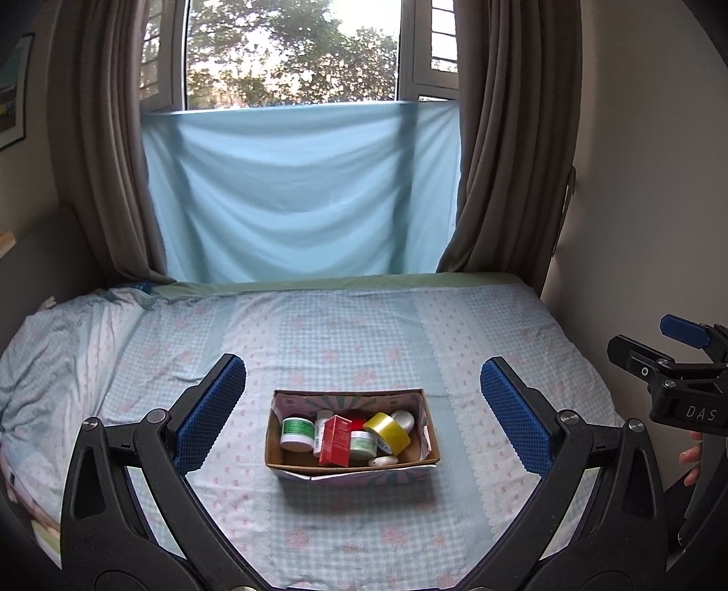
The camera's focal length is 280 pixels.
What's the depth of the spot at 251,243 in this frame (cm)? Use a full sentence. The range from the camera to the spot at 251,243 is 112.0 cm.
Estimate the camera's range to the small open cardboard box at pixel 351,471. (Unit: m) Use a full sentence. From the lens, the small open cardboard box at pixel 351,471 is about 0.402 m away.
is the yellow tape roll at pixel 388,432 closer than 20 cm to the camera nope
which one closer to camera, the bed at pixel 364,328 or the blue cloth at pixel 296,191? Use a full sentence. In this photo, of the bed at pixel 364,328 and the blue cloth at pixel 296,191, the one closer to the camera is the bed.
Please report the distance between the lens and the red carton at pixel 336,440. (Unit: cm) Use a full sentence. Seen from the camera, the red carton at pixel 336,440 lies at a depth of 45.8 cm.
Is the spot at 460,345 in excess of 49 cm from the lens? yep
